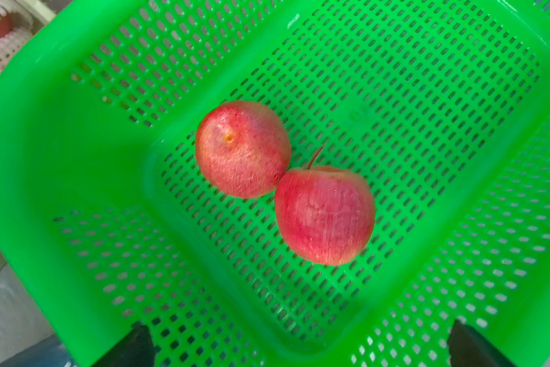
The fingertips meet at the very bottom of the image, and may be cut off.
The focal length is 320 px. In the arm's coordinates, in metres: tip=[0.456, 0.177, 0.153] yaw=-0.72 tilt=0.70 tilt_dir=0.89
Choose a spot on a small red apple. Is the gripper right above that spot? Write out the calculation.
Small red apple: at (323, 196)
Where the gripper would land: (310, 287)
Gap right in the picture ≈ 0.008 m
Gap up in the picture ≈ 0.052 m
Picture right, in the arm's axes = (cos(yaw), sin(yaw)) = (cos(-0.72), sin(-0.72)) = (0.752, -0.659)
Picture up, in the arm's axes = (-sin(yaw), cos(yaw)) = (0.659, 0.752)
Move = gap right × picture right + gap up × picture up = 0.008 × (0.752, -0.659) + 0.052 × (0.659, 0.752) = (0.040, 0.034) m
Target = tip + move = (0.456, 0.177) + (0.040, 0.034) = (0.496, 0.211) m
Length of the move = √(0.040² + 0.034²) = 0.052 m
Lined up (within 0.02 m)? 0.052 ≥ 0.02, so no
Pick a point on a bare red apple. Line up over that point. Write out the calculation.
Bare red apple: at (242, 133)
Where the gripper would land: (310, 287)
Gap right in the picture ≈ -0.040 m
Gap up in the picture ≈ 0.086 m
Picture right, in the arm's axes = (cos(yaw), sin(yaw)) = (cos(-0.72), sin(-0.72)) = (0.752, -0.659)
Picture up, in the arm's axes = (-sin(yaw), cos(yaw)) = (0.659, 0.752)
Move = gap right × picture right + gap up × picture up = -0.040 × (0.752, -0.659) + 0.086 × (0.659, 0.752) = (0.027, 0.091) m
Target = tip + move = (0.456, 0.177) + (0.027, 0.091) = (0.483, 0.268) m
Length of the move = √(0.027² + 0.091²) = 0.095 m
Lined up before the move (within 0.02 m)? 0.095 ≥ 0.02, so no
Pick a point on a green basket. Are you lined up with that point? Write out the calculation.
Green basket: at (510, 45)
Where the gripper would land: (310, 287)
Gap right in the picture ≈ 0.162 m
Gap up in the picture ≈ 0.176 m
Picture right, in the arm's axes = (cos(yaw), sin(yaw)) = (cos(-0.72), sin(-0.72)) = (0.752, -0.659)
Picture up, in the arm's axes = (-sin(yaw), cos(yaw)) = (0.659, 0.752)
Move = gap right × picture right + gap up × picture up = 0.162 × (0.752, -0.659) + 0.176 × (0.659, 0.752) = (0.238, 0.026) m
Target = tip + move = (0.456, 0.177) + (0.238, 0.026) = (0.694, 0.203) m
Length of the move = √(0.238² + 0.026²) = 0.239 m
Lined up (within 0.02 m)? 0.239 ≥ 0.02, so no
